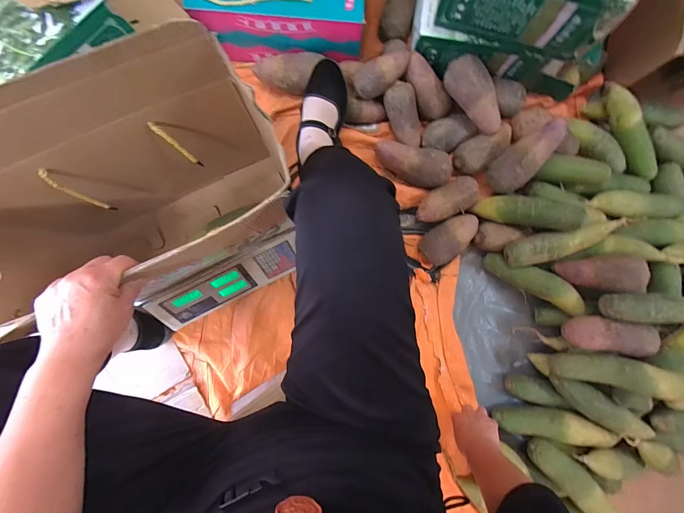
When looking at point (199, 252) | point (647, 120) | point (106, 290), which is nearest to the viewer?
point (106, 290)

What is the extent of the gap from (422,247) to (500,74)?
0.416 metres

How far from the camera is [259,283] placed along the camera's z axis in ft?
2.216

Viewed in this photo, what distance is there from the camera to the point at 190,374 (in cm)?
68.4

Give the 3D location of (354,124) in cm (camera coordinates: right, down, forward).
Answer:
(2.9, -29.6, 69.8)

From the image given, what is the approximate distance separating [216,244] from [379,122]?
1.631 feet

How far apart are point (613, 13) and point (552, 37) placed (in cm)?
8.2

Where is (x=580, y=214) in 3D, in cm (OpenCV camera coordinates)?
(43.3, -7.6, 56.4)

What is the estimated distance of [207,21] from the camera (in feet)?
1.935

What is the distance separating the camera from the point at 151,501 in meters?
0.320

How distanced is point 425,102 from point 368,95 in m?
0.134

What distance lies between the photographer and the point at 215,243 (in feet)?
1.187

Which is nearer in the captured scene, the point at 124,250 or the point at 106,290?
the point at 106,290

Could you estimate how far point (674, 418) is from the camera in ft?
2.076

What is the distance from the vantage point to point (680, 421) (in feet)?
2.079

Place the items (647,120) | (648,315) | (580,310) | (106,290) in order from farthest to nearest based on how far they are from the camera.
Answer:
(647,120) > (580,310) > (648,315) > (106,290)

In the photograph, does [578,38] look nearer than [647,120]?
Yes

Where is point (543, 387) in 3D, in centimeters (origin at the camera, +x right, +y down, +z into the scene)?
(42.6, 27.6, 65.4)

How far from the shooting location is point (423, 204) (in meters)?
0.665

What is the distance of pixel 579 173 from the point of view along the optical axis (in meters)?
0.639

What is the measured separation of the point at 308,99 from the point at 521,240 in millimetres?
522

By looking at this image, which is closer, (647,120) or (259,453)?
(259,453)

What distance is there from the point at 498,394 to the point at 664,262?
0.406 m
